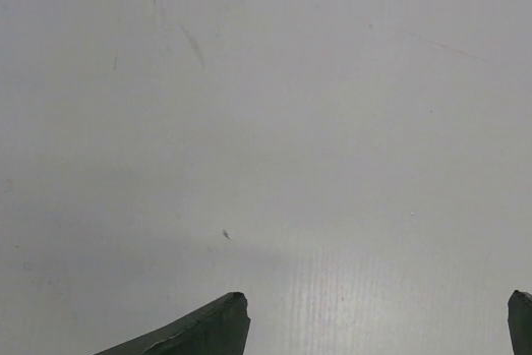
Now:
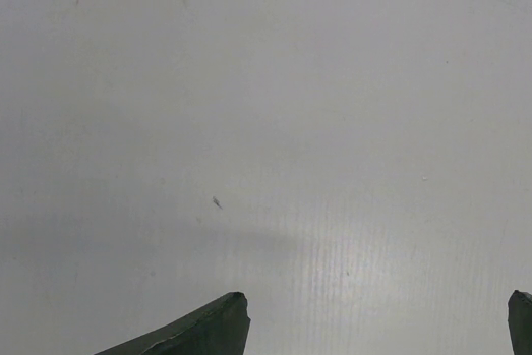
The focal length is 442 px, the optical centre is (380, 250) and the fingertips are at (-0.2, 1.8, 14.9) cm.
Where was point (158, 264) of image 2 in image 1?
[172, 288]
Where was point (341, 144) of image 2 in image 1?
[335, 181]
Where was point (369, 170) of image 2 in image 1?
[361, 205]
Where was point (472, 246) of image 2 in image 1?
[457, 275]
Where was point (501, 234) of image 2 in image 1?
[485, 264]
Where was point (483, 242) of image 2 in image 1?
[468, 271]
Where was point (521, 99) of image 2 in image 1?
[499, 142]
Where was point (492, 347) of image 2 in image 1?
out of view
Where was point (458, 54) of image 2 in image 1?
[441, 103]
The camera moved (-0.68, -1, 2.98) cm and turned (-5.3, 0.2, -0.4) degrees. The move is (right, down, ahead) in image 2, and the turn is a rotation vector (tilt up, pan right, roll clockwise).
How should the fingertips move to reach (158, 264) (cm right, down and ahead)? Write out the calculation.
In image 1: (172, 288)
Lens distortion: small, but the parallax is too slight for a reliable depth
Depth ≈ 23.4 cm
Right of the camera = (x − centre x) × depth ÷ focal length = (158 − 380) × 23.4 ÷ 442 = -11.8 cm
Down from the camera = (y − centre y) × depth ÷ focal length = (264 − 250) × 23.4 ÷ 442 = 0.7 cm
Offset = (right, down, depth) − fingertips = (-11.8, 0.7, 23.4) − (-0.2, 1.8, 14.9) = (-11.6, -1.1, 8.5) cm
Would the fingertips close on that exact spot? no
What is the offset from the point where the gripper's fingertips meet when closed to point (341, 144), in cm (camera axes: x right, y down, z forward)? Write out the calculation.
In image 1: (335, 181)
Lens distortion: small
Without the rotation = (335, 181) rotated by (5.3, -0.2, 0.4) degrees = (333, 138)
Shift in x = 333 − 341 = -8 px, too small to triangulate
Depth ≈ 27.5 cm
Right of the camera = (x − centre x) × depth ÷ focal length = (341 − 380) × 27.5 ÷ 442 = -2.4 cm
Down from the camera = (y − centre y) × depth ÷ focal length = (144 − 250) × 27.5 ÷ 442 = -6.6 cm
Offset = (right, down, depth) − fingertips = (-2.4, -6.6, 27.5) − (-0.2, 1.8, 14.9) = (-2.2, -8.4, 12.6) cm
Would the fingertips close on that exact spot? no
